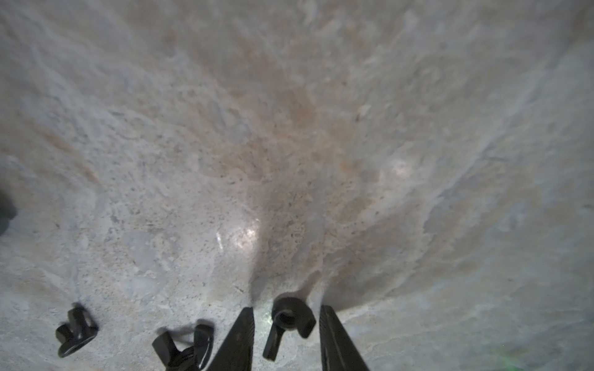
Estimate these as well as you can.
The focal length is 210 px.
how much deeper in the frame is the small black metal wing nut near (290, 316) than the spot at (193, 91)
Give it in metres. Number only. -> 0.035
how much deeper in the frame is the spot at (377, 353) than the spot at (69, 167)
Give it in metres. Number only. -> 0.032
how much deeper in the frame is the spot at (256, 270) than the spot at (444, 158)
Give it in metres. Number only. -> 0.030
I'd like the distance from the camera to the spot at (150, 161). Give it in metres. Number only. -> 0.077
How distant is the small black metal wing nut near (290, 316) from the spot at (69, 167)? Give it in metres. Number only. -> 0.111
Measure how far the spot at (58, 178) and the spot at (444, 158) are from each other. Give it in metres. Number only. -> 0.146
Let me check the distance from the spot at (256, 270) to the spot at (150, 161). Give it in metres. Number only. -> 0.060
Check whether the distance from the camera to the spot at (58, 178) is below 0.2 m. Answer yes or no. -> Yes.
